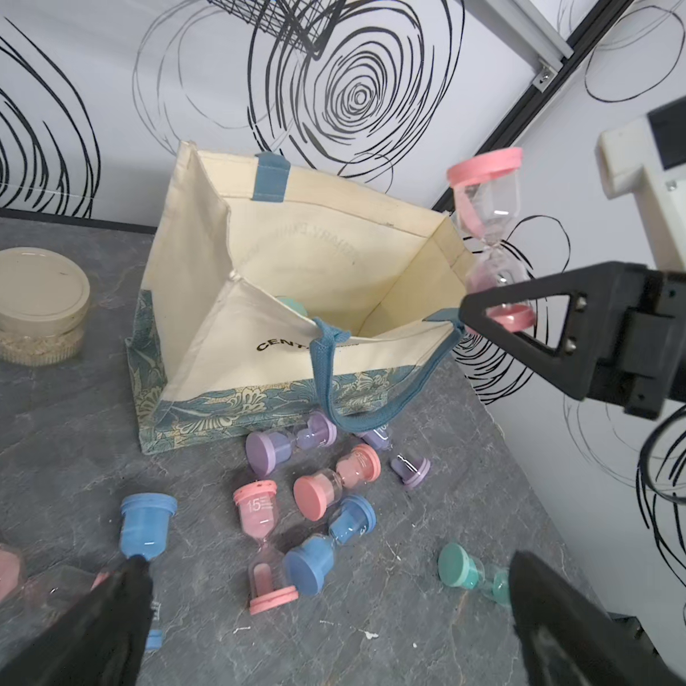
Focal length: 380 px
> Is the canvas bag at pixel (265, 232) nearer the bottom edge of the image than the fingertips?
No.
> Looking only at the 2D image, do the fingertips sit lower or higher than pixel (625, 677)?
In the 2D image, the fingertips appear higher than pixel (625, 677).
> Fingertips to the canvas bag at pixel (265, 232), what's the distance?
The straight-line distance between the gripper tips and the canvas bag at pixel (265, 232) is 323 millimeters.
